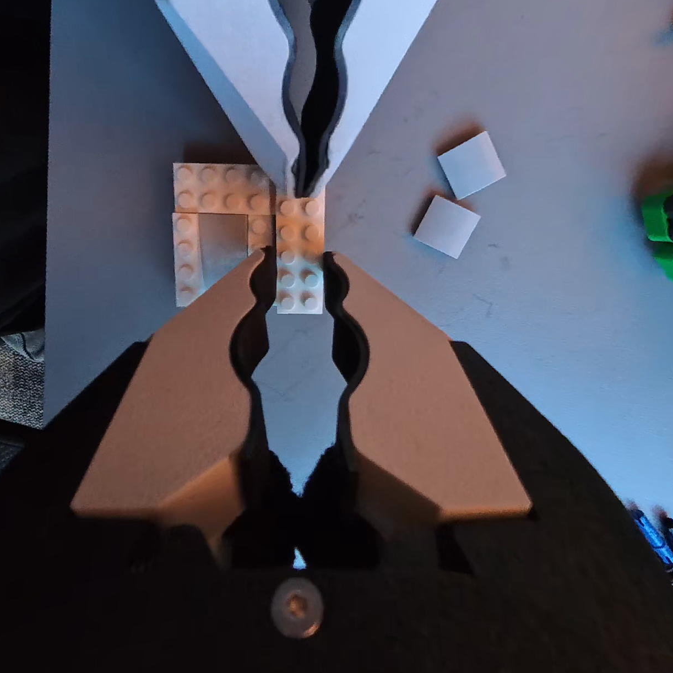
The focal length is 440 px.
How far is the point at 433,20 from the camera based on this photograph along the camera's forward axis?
0.134 metres

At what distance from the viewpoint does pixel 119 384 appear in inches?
3.25

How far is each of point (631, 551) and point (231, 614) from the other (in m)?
0.052

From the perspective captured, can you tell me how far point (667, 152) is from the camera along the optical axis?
147 mm

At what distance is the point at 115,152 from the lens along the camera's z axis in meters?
0.146

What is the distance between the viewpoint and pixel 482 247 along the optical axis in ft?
0.516

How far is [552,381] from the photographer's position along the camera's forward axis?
0.174 metres

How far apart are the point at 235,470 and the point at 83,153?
13.6 cm

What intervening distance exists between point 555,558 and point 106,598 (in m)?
0.056

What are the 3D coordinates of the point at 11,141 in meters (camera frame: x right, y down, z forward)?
(-0.118, -0.071, 0.147)

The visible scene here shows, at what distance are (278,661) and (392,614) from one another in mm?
13

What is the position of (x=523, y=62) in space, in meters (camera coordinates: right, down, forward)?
(0.059, -0.088, 0.138)

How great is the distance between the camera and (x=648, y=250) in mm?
158

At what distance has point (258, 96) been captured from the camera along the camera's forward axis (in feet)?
0.313

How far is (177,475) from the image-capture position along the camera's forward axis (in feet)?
0.225

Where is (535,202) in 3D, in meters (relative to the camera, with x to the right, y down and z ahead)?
(0.067, -0.047, 0.152)

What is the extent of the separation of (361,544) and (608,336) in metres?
0.125
